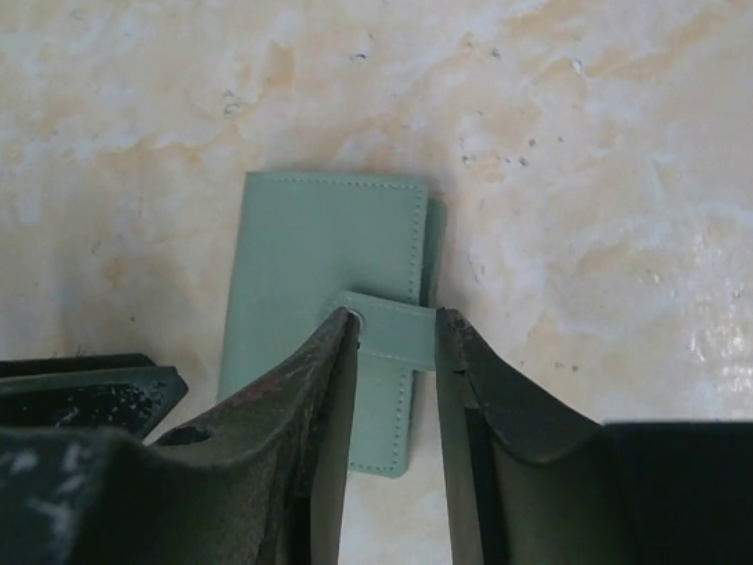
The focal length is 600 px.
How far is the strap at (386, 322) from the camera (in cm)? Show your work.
True span ≈ 2.0 cm
Endpoints: (379, 358), (391, 301)
Span in pixels = √((391 − 379)² + (358 − 301)²) = 58 px
Distance from the camera = focal length × true span ÷ span in pixels = 600 × 2.0 ÷ 58 = 20.7 cm
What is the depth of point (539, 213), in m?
0.22
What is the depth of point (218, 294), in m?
0.25
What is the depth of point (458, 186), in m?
0.23
